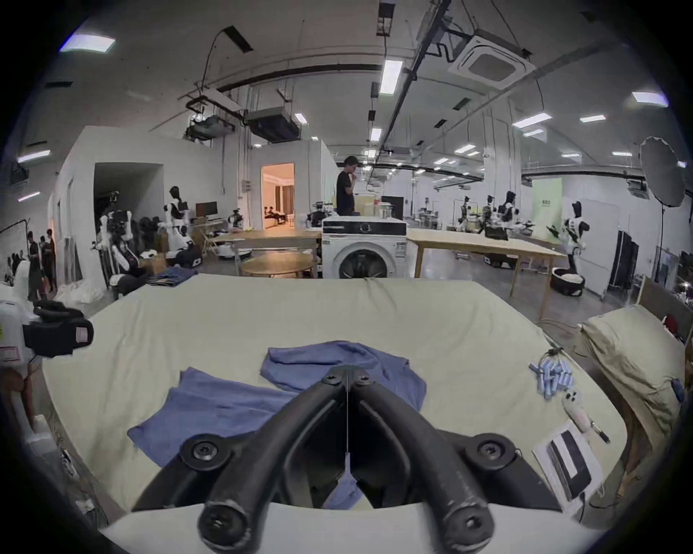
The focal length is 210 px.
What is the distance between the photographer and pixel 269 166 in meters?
5.62

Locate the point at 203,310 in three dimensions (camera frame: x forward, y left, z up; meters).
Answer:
(0.675, 0.565, -0.132)

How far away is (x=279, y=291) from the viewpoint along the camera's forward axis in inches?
35.50

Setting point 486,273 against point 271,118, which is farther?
point 271,118

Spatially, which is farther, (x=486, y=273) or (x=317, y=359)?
(x=486, y=273)

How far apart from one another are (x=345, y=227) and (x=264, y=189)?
231.44 inches

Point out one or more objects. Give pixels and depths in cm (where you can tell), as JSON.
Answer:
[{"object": "pillow", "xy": [630, 360]}, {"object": "booklet", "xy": [566, 464]}, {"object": "shirt", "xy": [226, 405], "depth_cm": 31.3}]

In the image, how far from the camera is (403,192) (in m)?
6.96

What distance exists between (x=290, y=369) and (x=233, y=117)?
665.1 centimetres

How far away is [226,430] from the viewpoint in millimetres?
257

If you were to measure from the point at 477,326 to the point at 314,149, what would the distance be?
645.9cm

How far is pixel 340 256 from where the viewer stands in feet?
4.65

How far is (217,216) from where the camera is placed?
5016 millimetres

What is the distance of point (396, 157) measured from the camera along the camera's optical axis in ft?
22.52

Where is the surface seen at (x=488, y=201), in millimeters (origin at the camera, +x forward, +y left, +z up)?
(4115, -3552, 1907)

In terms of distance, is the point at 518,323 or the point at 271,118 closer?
the point at 518,323

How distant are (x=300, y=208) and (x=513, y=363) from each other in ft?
20.87

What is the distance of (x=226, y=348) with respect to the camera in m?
0.49
